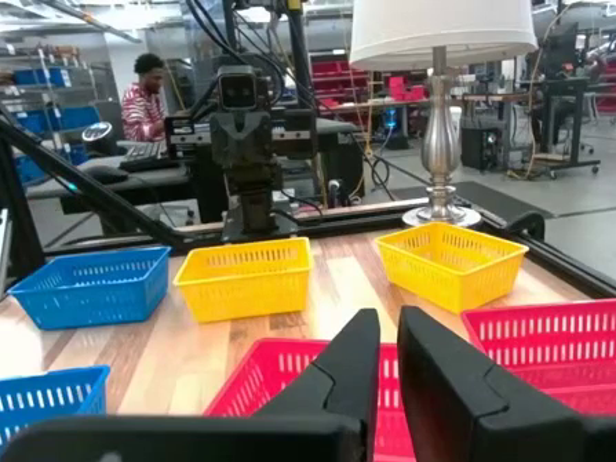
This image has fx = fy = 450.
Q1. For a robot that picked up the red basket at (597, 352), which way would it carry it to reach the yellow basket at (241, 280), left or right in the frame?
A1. Left.

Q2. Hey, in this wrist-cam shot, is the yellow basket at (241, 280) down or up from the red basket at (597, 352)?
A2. Up.

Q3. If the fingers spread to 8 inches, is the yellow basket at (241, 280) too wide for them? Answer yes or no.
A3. No.

